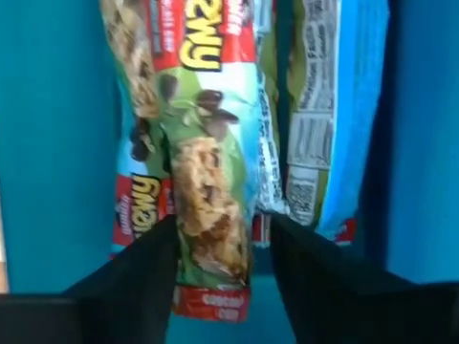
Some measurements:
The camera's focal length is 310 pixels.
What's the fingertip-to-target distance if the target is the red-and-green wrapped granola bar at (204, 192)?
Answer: Approx. 18 mm.
